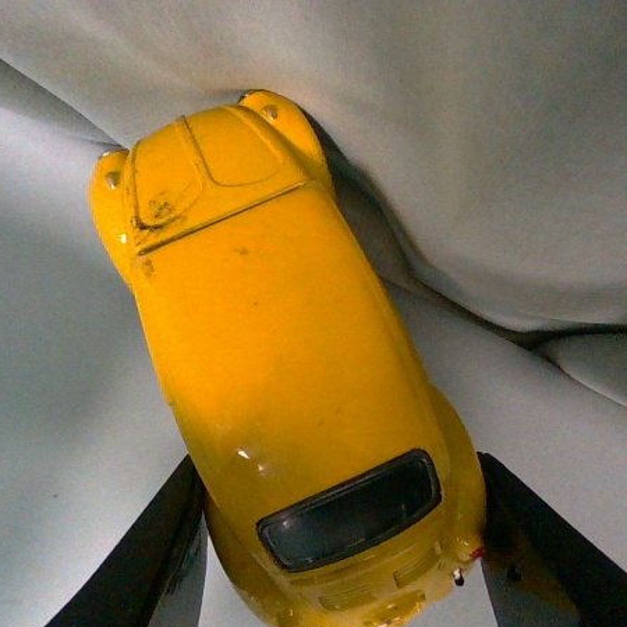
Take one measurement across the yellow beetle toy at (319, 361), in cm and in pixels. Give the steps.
Actual size ≈ 3.4 cm
Endpoints: (175, 415), (406, 329)
Size in the image = sqrt((406 - 175)^2 + (415 - 329)^2) = 246 px
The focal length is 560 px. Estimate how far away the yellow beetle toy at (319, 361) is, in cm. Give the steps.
Distance = focal length * actual size / size in the image = 560 * 3.4 / 246 = 7.7 cm
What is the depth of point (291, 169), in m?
0.080
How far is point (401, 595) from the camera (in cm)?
8.0
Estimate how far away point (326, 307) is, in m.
0.075
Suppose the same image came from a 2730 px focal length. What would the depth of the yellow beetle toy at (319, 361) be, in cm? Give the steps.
Distance = focal length * actual size / size in the image = 2730 * 3.4 / 246 = 37.7 cm
